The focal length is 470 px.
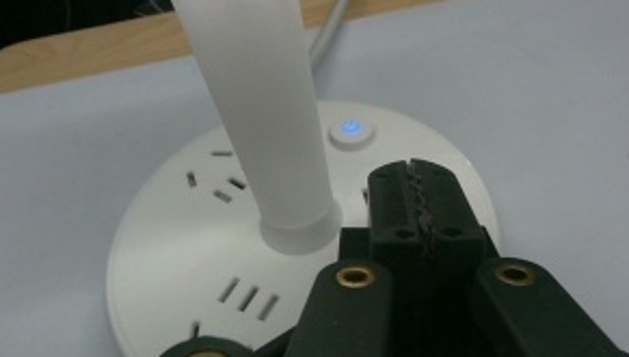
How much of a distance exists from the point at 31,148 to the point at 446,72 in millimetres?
201

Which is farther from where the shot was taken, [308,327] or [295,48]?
[295,48]

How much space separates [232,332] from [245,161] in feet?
0.14

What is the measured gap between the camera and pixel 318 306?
6.7 cm

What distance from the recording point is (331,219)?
0.442 ft

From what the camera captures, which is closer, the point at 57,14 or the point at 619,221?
the point at 619,221

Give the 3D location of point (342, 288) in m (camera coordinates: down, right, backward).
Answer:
(0.017, 0.004, -0.070)

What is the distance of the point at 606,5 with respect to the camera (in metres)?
0.25

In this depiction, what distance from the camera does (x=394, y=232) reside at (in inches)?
3.20

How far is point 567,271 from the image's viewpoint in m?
0.15

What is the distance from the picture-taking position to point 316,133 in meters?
0.11

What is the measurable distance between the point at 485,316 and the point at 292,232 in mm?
70

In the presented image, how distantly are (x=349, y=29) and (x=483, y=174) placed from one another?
5.01 inches

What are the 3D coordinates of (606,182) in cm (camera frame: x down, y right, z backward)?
(0.2, 11.3, -17.0)

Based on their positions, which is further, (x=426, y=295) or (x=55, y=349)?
(x=55, y=349)

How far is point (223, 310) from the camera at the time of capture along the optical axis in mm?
126

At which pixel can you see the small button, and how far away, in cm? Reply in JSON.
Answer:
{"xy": [351, 130], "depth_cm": 16.2}

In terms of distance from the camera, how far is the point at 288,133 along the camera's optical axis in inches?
4.23
